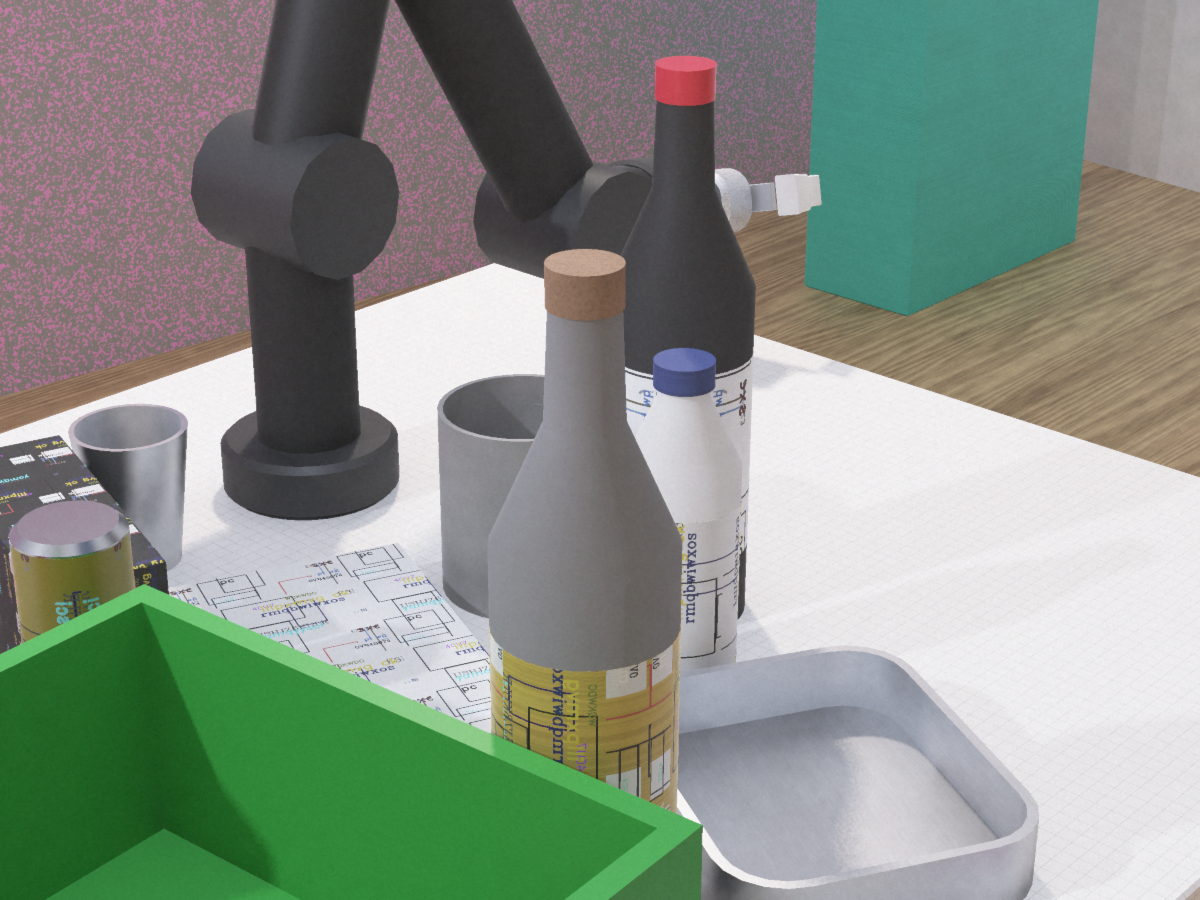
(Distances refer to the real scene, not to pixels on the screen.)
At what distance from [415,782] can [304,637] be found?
0.869 ft

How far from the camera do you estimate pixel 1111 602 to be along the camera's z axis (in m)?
1.179

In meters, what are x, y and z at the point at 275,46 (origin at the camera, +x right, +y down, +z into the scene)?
(-0.182, -0.226, 1.202)

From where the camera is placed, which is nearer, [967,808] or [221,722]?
[221,722]

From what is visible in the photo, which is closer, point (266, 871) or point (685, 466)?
point (266, 871)

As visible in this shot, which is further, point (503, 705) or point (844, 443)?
point (844, 443)

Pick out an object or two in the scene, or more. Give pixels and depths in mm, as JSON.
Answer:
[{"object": "bottle", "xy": [587, 561], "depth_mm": 800}, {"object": "tray", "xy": [845, 785], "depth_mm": 1009}]

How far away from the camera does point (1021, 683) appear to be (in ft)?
3.609

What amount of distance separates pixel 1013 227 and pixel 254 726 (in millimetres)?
3495

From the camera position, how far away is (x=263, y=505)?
1.266 meters

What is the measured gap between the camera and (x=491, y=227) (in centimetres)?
135.9

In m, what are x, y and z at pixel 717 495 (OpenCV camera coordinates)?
(0.056, 0.022, 1.025)

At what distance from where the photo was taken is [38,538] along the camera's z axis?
0.951 meters

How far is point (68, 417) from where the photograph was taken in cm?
140.6

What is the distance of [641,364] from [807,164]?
3.776m

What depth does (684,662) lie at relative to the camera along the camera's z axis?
1058 mm

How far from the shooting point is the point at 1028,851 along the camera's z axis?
92.3 cm

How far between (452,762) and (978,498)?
55.4 cm
